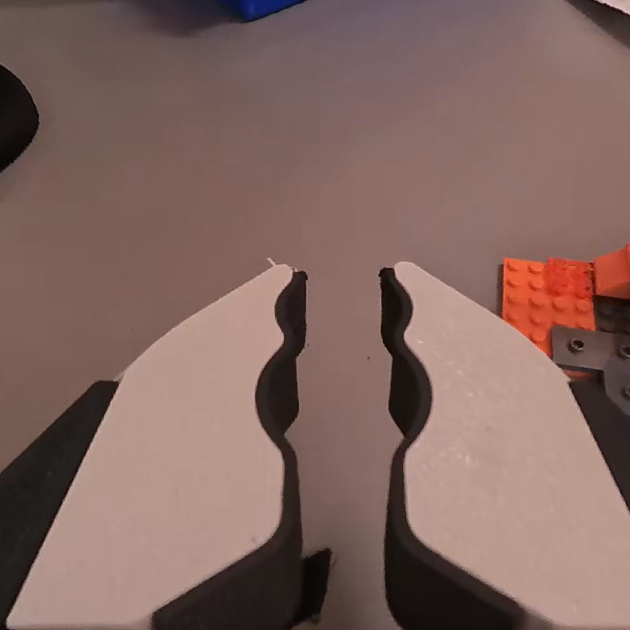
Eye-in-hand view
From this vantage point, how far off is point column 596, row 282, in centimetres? 22.8 cm
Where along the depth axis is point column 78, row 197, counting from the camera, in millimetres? 274 mm
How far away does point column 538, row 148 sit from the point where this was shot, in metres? 0.287 m
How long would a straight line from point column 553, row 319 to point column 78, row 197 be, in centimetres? 19.6 cm
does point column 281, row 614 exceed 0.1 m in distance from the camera no
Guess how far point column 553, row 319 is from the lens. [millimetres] 223 mm
